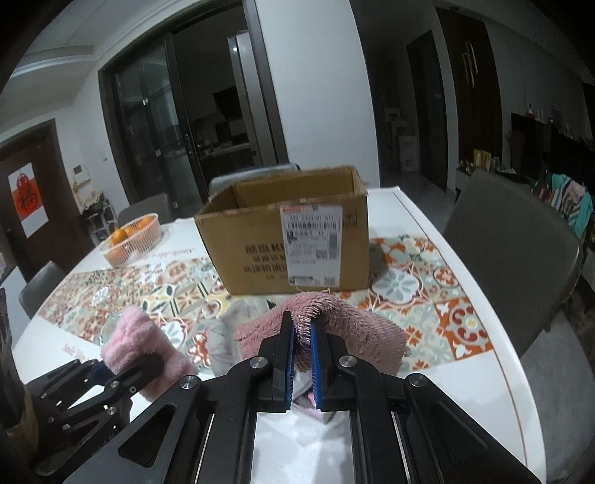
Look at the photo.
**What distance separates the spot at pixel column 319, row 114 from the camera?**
1.242 m

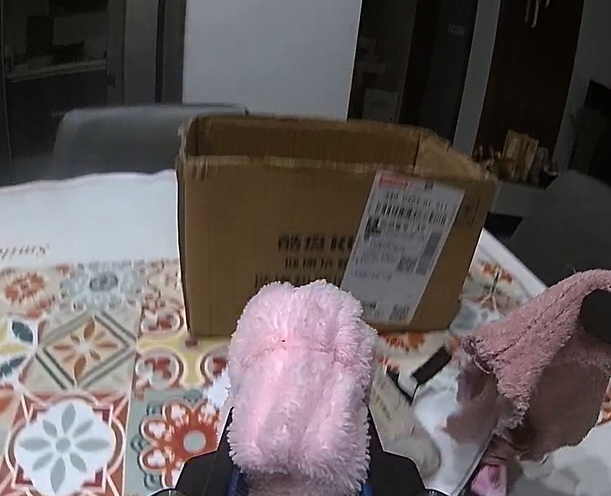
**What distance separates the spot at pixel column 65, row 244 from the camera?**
0.469 m

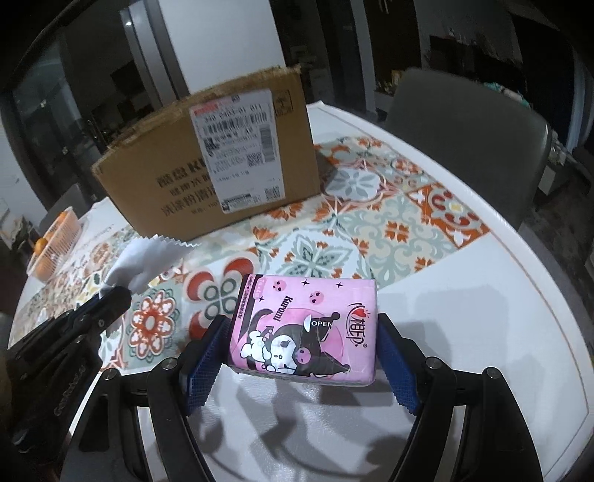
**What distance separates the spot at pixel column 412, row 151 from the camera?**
0.301 m

